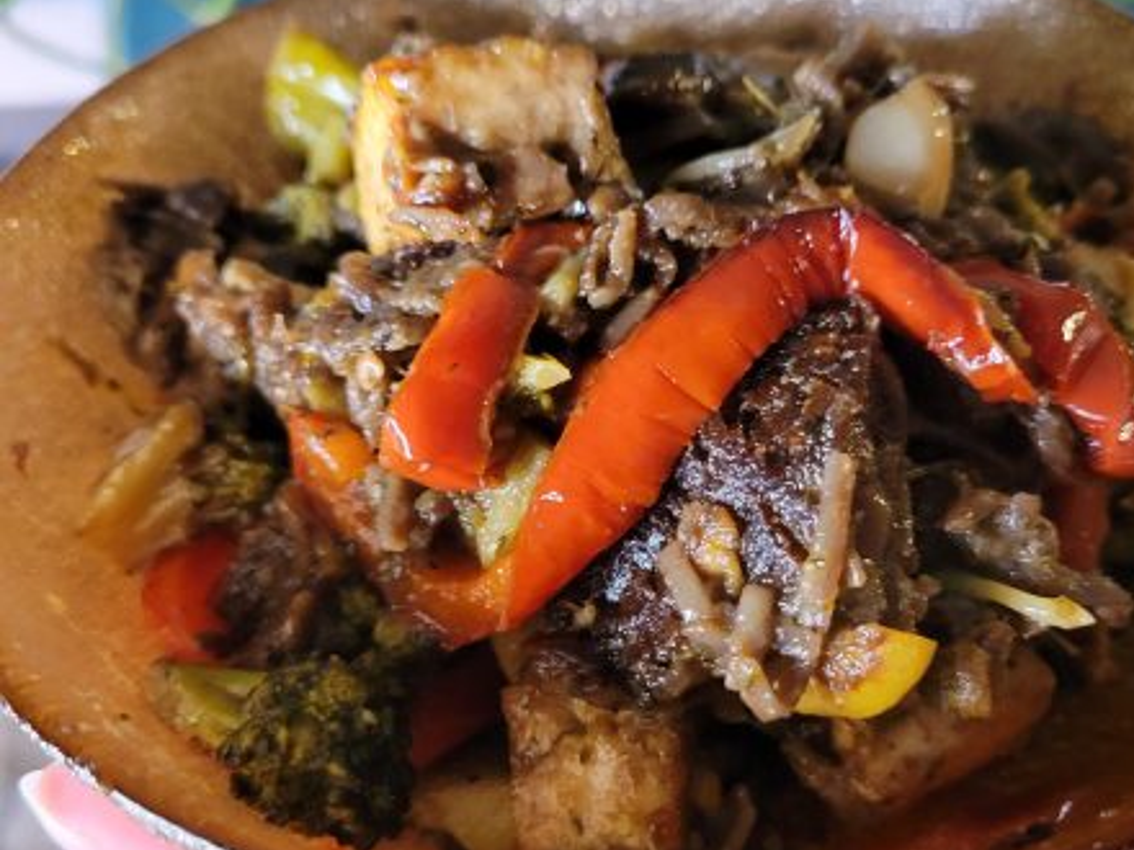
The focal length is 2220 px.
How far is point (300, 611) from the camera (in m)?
0.282
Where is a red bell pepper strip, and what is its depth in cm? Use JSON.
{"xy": [671, 405], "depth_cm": 26.5}
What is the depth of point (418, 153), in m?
0.288
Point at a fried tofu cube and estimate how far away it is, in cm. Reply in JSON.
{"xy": [478, 140], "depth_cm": 29.1}
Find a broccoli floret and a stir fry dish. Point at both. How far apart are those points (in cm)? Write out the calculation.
Broccoli floret: at (305, 740), depth ≈ 26.3 cm
Stir fry dish: at (643, 449), depth ≈ 26.5 cm
Gap in the image plane ≈ 5.3 cm
Depth gap = 26.5 - 26.3 = 0.2 cm
Distance = √(gap in the image plane² + depth gap²) = √(5.3² + 0.2²) = 5.3 cm
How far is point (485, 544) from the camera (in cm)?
27.8
